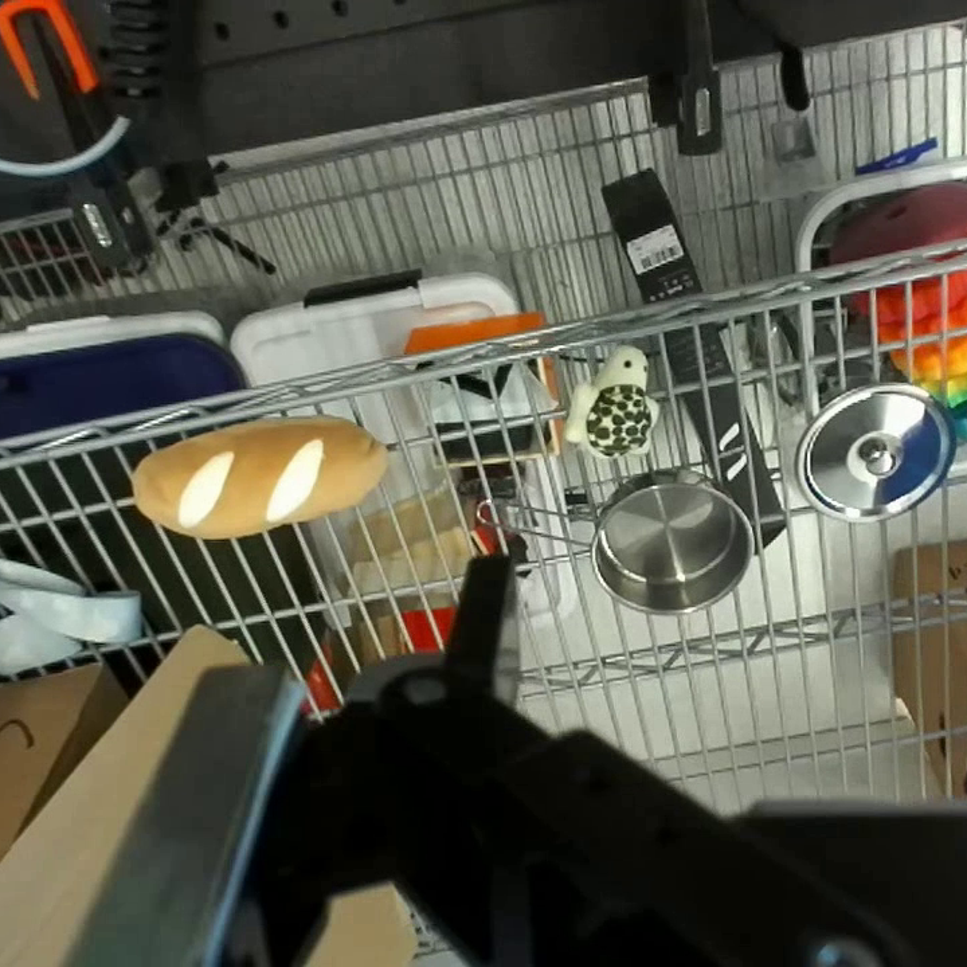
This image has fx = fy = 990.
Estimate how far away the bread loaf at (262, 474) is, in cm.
53.0
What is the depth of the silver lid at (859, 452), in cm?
62.4
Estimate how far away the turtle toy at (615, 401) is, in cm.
55.6
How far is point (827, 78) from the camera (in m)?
1.07
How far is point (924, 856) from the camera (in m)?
0.09
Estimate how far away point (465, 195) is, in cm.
114.2
